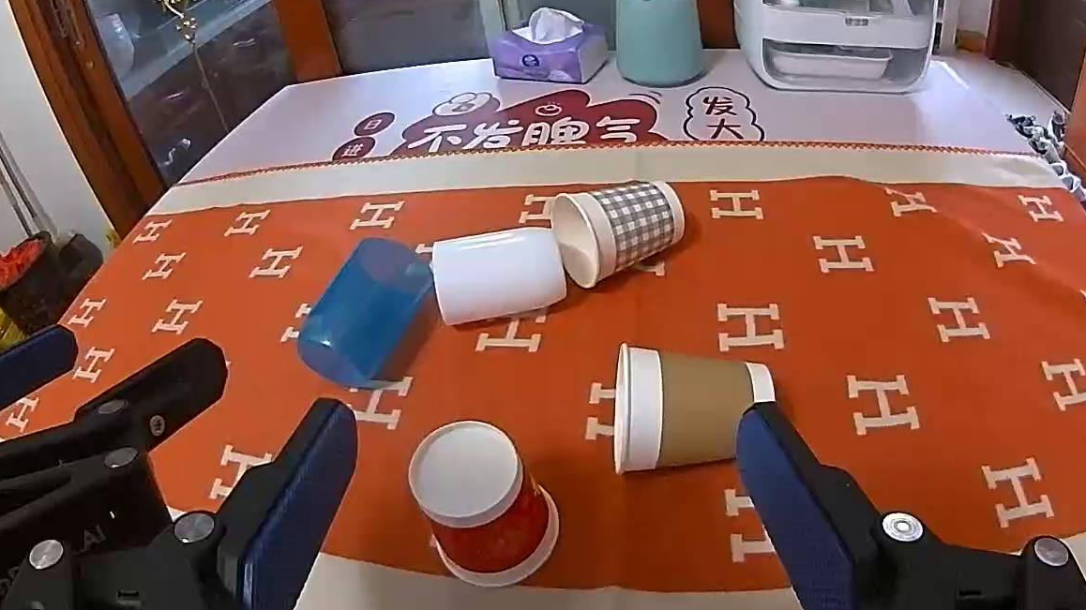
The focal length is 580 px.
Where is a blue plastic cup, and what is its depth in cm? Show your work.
Position in the image: (378, 293)
Edges: (332, 380), (400, 242)
Apparent size = sqrt((400 - 332)**2 + (380 - 242)**2) = 154 px
Physical size ~ 11.6 cm
Distance from the camera = focal length * physical size / apparent size = 580 * 11.6 / 154 = 43.7 cm
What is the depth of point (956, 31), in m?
2.62
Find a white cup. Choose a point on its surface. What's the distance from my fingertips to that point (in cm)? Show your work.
Where the fingertips would meet: pixel (551, 422), depth ~ 12.9 cm
White cup: pixel (508, 273), depth ~ 41.5 cm
Ahead = object depth - fingertip depth = 41.5 - 12.9 = 28.6 cm
Right of the fingertips ~ -2.9 cm
Down from the fingertips ~ -3.0 cm
Total distance = sqrt(ahead**2 + right**2 + down**2) = sqrt(28.6**2 + (-2.9)**2 + (-3.0)**2) = 28.9 cm
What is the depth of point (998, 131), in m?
0.56
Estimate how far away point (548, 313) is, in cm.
44.2
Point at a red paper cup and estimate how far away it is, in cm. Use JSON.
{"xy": [492, 518], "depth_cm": 25.0}
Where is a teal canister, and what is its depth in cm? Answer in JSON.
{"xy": [659, 49], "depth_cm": 68.8}
